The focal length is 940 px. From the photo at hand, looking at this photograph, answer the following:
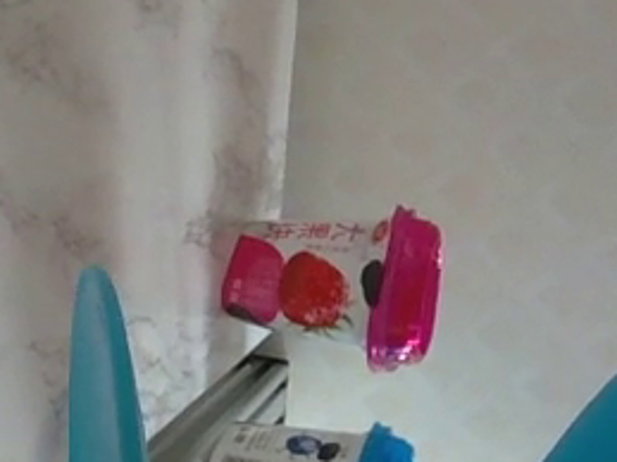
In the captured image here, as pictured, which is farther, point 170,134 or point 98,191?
point 170,134

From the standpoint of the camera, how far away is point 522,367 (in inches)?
27.25

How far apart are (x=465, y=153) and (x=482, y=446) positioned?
0.704ft

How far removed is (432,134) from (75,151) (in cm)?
37.1

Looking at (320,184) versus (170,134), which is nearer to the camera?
(170,134)

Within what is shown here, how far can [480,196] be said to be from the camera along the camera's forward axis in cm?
68.0

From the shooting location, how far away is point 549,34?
0.65m

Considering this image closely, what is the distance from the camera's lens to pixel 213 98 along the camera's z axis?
49.9 centimetres

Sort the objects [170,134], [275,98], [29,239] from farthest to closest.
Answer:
[275,98] > [170,134] > [29,239]

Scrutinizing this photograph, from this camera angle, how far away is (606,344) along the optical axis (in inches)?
26.58

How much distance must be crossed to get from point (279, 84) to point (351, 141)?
0.10 m

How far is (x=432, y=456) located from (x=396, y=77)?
0.28 m

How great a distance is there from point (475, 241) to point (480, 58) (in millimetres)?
126

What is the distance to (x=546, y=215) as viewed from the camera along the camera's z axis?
2.203 ft

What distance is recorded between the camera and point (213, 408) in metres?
0.58

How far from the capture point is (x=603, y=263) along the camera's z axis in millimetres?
667

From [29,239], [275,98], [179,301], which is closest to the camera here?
[29,239]

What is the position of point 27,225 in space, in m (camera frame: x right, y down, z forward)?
(-0.101, -0.002, 0.327)

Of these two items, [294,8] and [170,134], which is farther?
[294,8]

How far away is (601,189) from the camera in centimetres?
66.0

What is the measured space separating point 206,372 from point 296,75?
0.26 m

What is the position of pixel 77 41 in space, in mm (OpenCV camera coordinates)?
(-87, -72, 347)

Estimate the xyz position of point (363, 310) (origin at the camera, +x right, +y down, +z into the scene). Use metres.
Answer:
(0.028, 0.044, 0.521)
